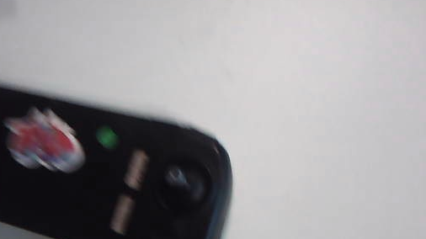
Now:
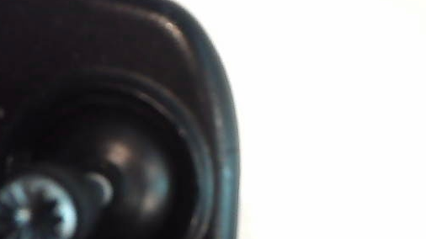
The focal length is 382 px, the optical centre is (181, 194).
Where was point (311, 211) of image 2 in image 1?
[277, 186]
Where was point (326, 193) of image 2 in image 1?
[283, 178]
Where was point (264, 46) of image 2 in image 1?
[259, 119]
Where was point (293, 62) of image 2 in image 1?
[270, 125]
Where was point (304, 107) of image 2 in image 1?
[274, 142]
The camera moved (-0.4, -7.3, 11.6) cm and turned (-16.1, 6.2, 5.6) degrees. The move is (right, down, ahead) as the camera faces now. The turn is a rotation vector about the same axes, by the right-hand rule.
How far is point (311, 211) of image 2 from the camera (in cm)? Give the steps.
In image 1: (277, 186)
Lens distortion: small
Corrected for the turn = (277, 186) rotated by (16.1, -6.2, -5.6) degrees = (231, 69)
Shift in y = 69 - 211 = -142 px
Pixels from centre = 69 - 194 = -125 px
Depth = (focal length * move down - pixels from centre * move ahead) / shift = (382 * (-7.3) - (-125) * 11.6) / (-142) = (-2788.6 - (-1450)) / (-142) = -1338.6 / (-142) = 9.4 cm
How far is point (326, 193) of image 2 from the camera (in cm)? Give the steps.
In image 1: (283, 178)
Lens distortion: small
Corrected for the turn = (283, 178) rotated by (16.1, -6.2, -5.6) degrees = (237, 60)
Shift in y = 60 - 193 = -133 px
Pixels from centre = 60 - 194 = -134 px
Depth = (focal length * move down - pixels from centre * move ahead) / shift = (382 * (-7.3) - (-134) * 11.6) / (-133) = (-2788.6 - (-1554.4)) / (-133) = -1234.2 / (-133) = 9.3 cm
